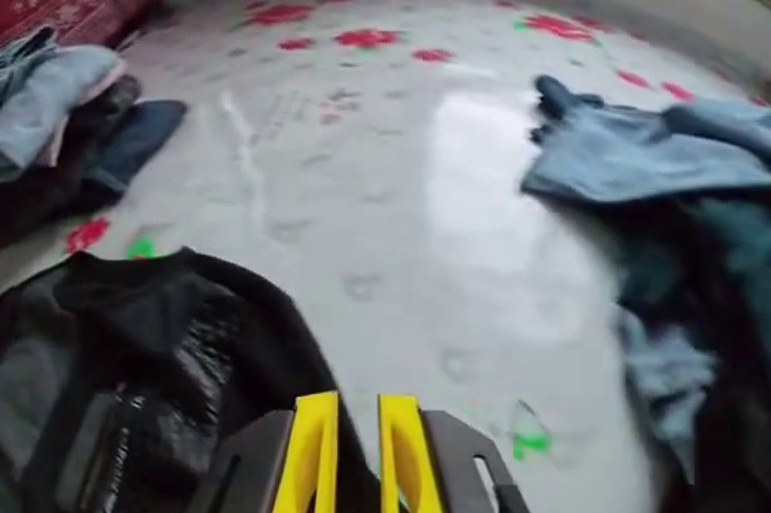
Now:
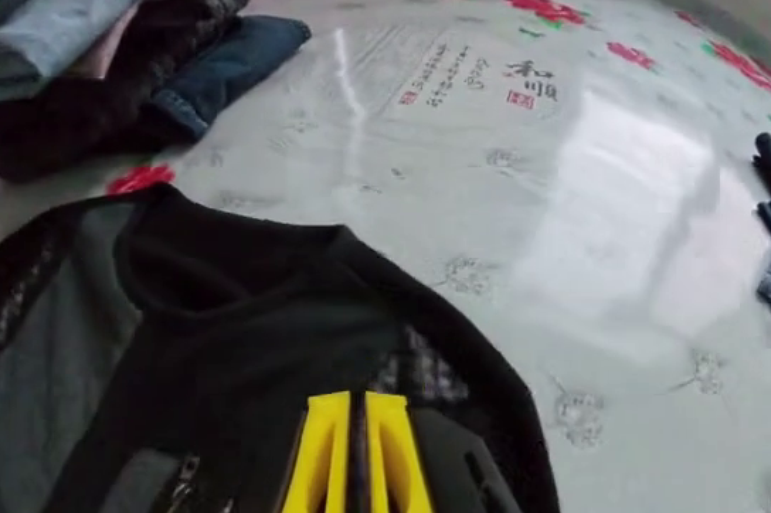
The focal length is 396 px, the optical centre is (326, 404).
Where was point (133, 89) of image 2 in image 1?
[74, 169]
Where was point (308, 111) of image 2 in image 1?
[197, 163]
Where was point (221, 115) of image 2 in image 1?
[134, 178]
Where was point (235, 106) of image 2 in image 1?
[143, 171]
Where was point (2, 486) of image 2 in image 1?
[18, 422]
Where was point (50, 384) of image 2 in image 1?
[47, 356]
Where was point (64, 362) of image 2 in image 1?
[55, 341]
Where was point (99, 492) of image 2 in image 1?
[85, 400]
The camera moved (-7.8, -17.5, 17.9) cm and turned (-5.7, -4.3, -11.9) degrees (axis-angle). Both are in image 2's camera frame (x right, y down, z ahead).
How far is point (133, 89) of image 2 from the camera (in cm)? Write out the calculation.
In image 1: (74, 169)
Lens distortion: too large to triangulate
Depth by eye ≈ 35.0 cm
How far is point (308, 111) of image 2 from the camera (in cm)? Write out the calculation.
In image 1: (197, 163)
Lens distortion: too large to triangulate
Depth by eye ≈ 41.4 cm
